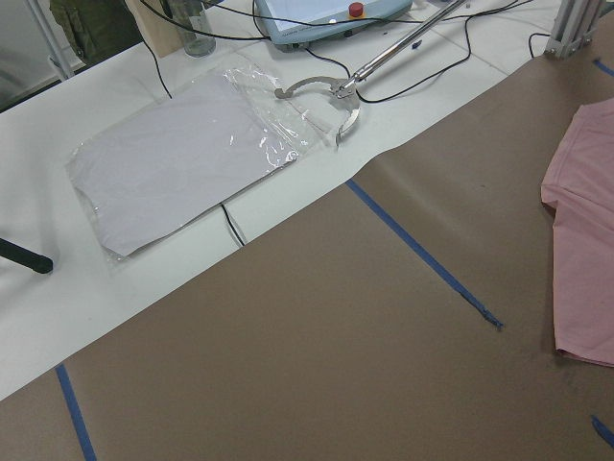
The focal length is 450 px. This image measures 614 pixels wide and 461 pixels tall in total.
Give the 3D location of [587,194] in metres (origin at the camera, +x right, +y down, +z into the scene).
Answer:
(0.327, -0.045, 0.520)

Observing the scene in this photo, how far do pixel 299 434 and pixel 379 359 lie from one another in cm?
10.6

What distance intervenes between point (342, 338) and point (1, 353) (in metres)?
0.494

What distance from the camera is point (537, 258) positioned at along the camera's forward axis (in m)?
0.486

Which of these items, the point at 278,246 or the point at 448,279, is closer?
the point at 448,279

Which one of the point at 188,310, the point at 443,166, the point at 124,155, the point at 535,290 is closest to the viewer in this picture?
the point at 535,290

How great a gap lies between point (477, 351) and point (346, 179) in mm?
357

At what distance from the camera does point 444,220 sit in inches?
20.78

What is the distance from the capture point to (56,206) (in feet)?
2.503

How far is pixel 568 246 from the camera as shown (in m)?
0.488

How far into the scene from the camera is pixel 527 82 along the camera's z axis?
0.632 m

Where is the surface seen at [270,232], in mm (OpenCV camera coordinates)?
(-46, 0, 552)

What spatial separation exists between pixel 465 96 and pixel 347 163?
0.251m

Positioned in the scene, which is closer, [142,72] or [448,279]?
[448,279]

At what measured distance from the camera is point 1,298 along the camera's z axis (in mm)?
675

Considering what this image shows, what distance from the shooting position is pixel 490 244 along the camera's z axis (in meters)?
0.503

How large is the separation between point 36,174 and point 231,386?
0.610 m

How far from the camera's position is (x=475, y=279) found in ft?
1.586

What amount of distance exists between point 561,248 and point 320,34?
2.044 ft

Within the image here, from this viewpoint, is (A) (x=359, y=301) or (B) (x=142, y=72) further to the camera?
(B) (x=142, y=72)

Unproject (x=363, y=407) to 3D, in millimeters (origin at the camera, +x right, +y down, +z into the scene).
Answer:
(53, 167, 428)

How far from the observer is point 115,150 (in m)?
0.815

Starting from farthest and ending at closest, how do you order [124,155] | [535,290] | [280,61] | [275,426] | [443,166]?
[280,61], [124,155], [443,166], [535,290], [275,426]
